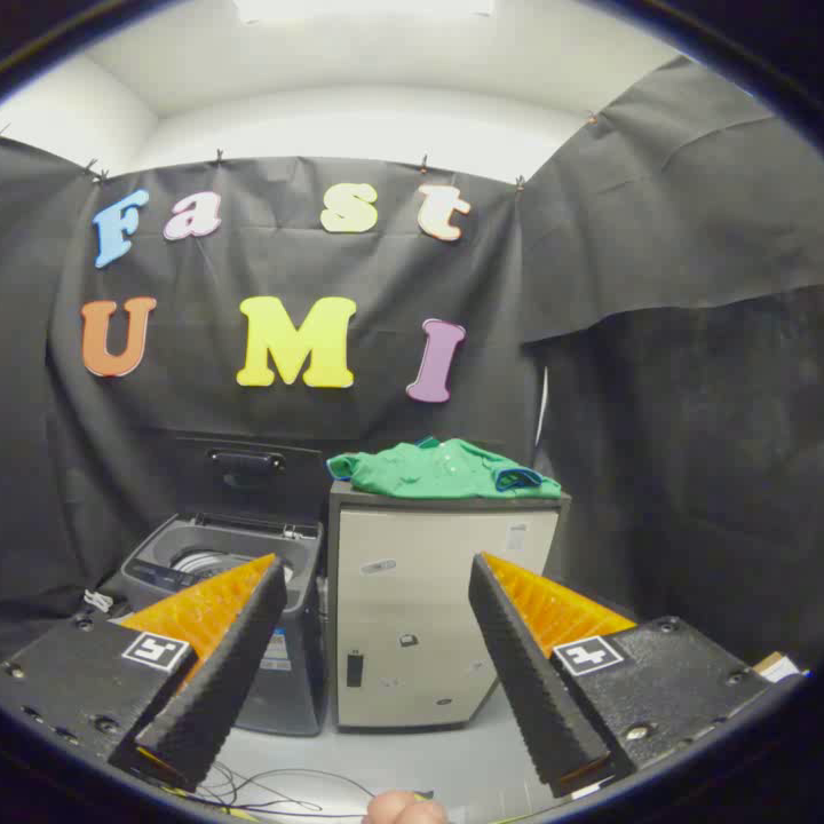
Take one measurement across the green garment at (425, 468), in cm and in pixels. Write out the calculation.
Actual size ≈ 31.8 cm
Endpoints: (329, 468), (524, 468)
Apparent size = 524 - 329 = 195 px
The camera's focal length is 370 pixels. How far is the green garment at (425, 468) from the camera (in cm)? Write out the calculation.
Distance = focal length × actual size / apparent size = 370 × 31.8 / 195 = 60.3 cm
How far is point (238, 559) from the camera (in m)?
0.763
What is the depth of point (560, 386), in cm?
103.0
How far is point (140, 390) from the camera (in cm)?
101.0
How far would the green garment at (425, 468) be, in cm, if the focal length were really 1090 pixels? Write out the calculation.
Distance = focal length × actual size / apparent size = 1090 × 31.8 / 195 = 177.8 cm
